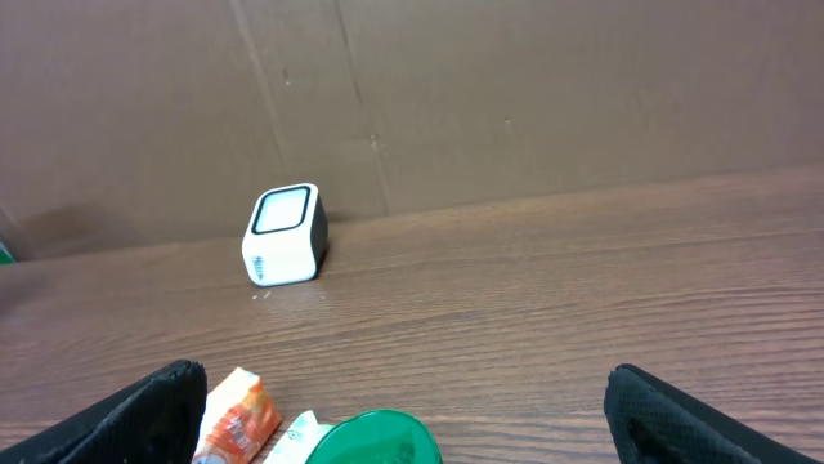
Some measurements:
[request] What move in the plane perpendicular to the gripper's axis makes the tool tip face the orange packet @ x=241, y=416 head-on? I need it in cm. Leave out the unit. Count right and up as positive.
[reply] (-11.7, -16.7)
[request] How far does the hand need to go straight ahead to be even with the orange packet @ x=241, y=416? I need it in cm. Leave out the unit.
[reply] 13.7
